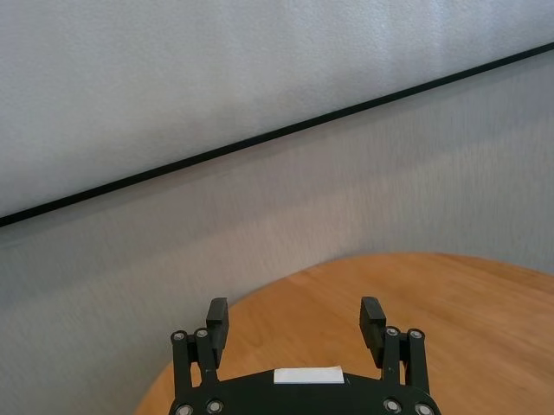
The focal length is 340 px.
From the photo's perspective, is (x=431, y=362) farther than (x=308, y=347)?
No

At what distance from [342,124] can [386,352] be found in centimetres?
43.9

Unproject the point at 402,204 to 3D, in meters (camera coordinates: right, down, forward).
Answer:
(0.230, -0.012, 0.605)

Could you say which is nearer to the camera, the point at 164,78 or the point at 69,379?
the point at 164,78

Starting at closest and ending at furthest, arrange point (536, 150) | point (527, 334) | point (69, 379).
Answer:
point (527, 334)
point (69, 379)
point (536, 150)

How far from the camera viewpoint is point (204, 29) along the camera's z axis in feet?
1.359

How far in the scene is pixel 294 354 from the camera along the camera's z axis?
0.429m

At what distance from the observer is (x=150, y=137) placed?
43.8 cm

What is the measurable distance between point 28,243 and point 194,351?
1.415ft

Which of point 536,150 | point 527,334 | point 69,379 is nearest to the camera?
point 527,334

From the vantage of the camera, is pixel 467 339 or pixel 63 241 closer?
pixel 467 339

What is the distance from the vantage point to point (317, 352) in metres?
0.421

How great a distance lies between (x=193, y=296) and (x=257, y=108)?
0.312 meters

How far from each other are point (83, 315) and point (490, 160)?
2.447ft

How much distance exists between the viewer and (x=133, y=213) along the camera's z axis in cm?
48.2

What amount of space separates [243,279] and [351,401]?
479 mm

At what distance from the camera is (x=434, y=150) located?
0.586 metres

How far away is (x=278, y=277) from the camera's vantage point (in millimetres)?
584

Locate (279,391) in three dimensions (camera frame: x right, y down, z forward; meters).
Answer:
(0.002, 0.055, 0.102)

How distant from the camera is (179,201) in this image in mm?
495

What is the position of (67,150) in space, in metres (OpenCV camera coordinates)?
(-0.252, -0.074, 0.415)

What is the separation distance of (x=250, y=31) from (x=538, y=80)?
1.719 ft

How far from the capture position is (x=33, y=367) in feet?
1.697
